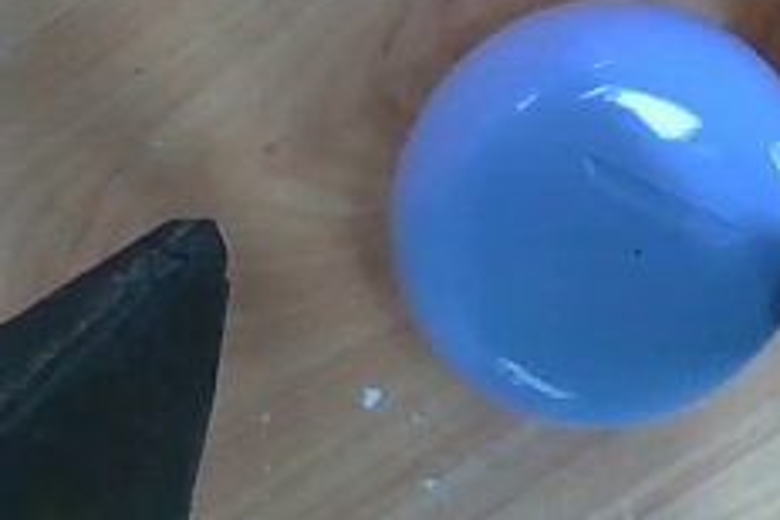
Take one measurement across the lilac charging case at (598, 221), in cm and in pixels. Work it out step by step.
Actual span ~ 4.8 cm
Opposite edges: (521, 411), (683, 14)
Apparent span = sqrt((683 - 521)**2 + (411 - 14)**2) = 429 px
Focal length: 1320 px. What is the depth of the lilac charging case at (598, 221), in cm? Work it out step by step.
Distance from the camera = focal length * actual span / apparent span = 1320 * 4.8 / 429 = 14.8 cm
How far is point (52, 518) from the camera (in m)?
0.097
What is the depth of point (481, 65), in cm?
14.3
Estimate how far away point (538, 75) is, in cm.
14.0
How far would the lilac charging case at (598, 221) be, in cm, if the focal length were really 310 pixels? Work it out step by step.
Distance from the camera = focal length * actual span / apparent span = 310 * 4.8 / 429 = 3.5 cm
